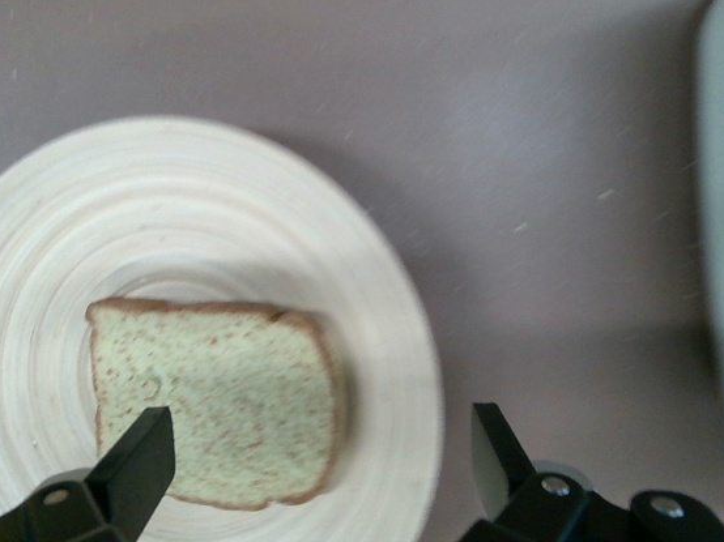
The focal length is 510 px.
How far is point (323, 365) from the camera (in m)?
0.267
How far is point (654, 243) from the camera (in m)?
0.268
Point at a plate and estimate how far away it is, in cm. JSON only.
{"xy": [153, 208], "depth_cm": 28.3}
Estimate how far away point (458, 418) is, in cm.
28.9
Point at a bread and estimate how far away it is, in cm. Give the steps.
Location: (246, 372)
Edge pixels: (98, 400), (343, 410)
Size in the image = sqrt((343 - 98)^2 + (410 - 400)^2) = 245 px
Actual size ≈ 14.3 cm
Distance = focal length * actual size / size in the image = 510 * 14.3 / 245 = 29.8 cm
